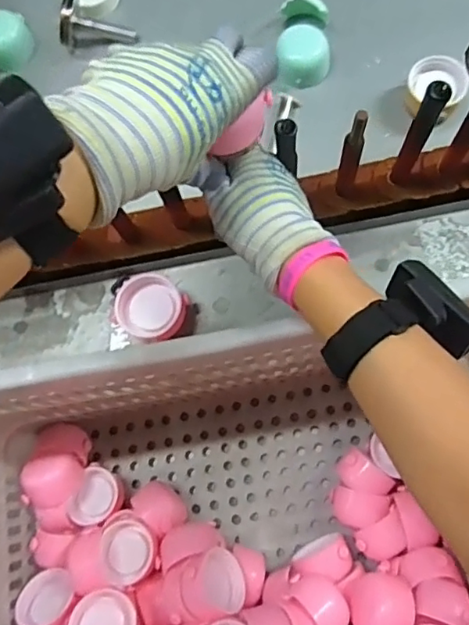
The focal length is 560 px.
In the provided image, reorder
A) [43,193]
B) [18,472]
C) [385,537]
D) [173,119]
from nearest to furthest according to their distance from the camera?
[43,193] → [173,119] → [385,537] → [18,472]

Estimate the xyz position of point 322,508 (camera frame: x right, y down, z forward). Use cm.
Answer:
(10.0, 21.8, 64.1)

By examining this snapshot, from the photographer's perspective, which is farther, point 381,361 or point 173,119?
point 381,361

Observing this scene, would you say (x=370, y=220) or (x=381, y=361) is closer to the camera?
(x=381, y=361)

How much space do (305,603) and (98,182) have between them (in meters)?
0.439

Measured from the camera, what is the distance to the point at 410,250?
527mm

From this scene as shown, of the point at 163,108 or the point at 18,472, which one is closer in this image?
the point at 163,108

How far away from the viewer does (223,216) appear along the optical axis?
39.6 cm

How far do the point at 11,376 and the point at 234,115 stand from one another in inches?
10.01

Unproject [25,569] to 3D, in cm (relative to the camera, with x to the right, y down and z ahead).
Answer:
(-21.1, 26.0, 61.2)

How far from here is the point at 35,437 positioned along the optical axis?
0.658 meters

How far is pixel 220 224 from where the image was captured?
1.309 feet

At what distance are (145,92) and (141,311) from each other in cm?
25.3

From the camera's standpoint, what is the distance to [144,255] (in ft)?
1.763

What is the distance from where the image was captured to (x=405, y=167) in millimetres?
484

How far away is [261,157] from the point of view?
1.314ft

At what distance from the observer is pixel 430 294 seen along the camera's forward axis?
35.8 centimetres

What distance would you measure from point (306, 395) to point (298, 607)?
0.222 m

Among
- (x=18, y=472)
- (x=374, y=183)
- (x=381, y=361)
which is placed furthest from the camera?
(x=18, y=472)

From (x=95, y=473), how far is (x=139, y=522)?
79 millimetres

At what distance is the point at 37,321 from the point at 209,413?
9.05 inches

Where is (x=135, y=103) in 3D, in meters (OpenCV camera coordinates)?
(-0.051, -0.108, 0.287)

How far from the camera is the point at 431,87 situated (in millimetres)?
384
